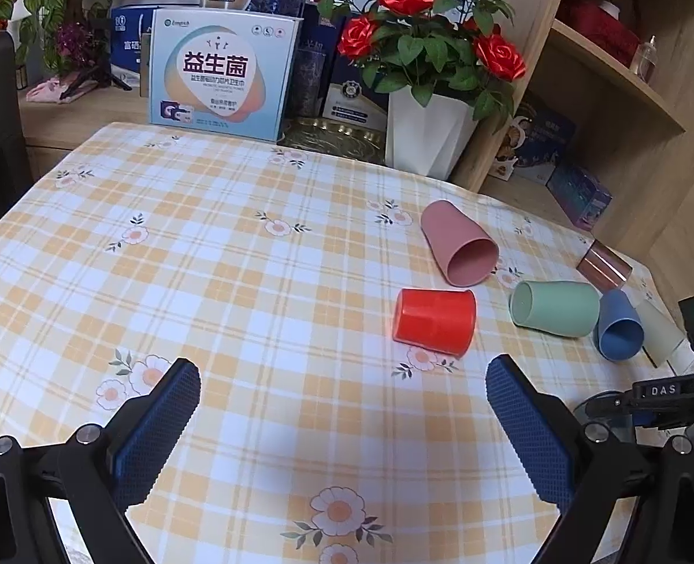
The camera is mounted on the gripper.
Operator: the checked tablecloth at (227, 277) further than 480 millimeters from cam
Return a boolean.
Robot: false
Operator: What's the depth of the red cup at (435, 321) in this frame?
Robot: 301 millimeters
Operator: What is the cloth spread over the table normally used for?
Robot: It is normally used to cover and protect a table and make it look nicer.
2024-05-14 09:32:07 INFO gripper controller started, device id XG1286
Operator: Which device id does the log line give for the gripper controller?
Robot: The log line gives the device id as XG1286.
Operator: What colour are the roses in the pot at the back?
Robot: The roses are red.
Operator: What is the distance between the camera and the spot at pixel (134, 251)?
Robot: 324 millimeters
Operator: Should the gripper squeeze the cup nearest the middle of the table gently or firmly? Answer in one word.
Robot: Gently
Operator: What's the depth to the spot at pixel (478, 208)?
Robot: 550 millimeters
